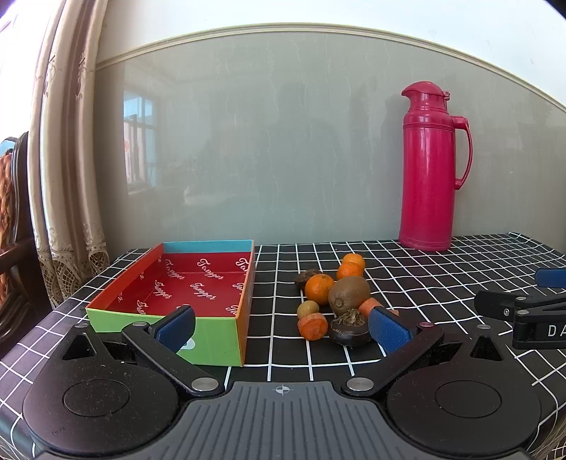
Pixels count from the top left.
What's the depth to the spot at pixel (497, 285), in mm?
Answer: 344 mm
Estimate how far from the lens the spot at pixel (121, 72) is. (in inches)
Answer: 20.1 in
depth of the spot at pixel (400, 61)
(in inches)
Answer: 20.3 in
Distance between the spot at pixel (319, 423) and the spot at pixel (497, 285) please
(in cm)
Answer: 47.3 cm
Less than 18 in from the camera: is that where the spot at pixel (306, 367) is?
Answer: yes
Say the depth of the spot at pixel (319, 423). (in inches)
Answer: 1.9 in
